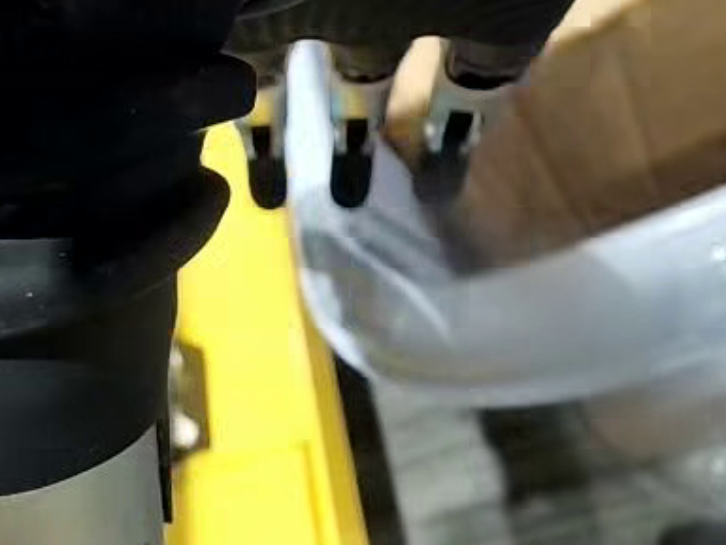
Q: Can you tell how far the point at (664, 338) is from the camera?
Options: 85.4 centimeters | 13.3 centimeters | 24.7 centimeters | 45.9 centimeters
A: 13.3 centimeters
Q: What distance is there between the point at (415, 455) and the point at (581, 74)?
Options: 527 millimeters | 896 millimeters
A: 527 millimeters
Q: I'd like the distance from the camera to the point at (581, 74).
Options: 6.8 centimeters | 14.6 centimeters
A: 14.6 centimeters
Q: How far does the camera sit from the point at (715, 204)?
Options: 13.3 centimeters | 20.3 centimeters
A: 13.3 centimeters
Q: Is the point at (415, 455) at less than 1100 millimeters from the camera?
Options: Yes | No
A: Yes
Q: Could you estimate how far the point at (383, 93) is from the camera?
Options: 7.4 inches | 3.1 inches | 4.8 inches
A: 4.8 inches
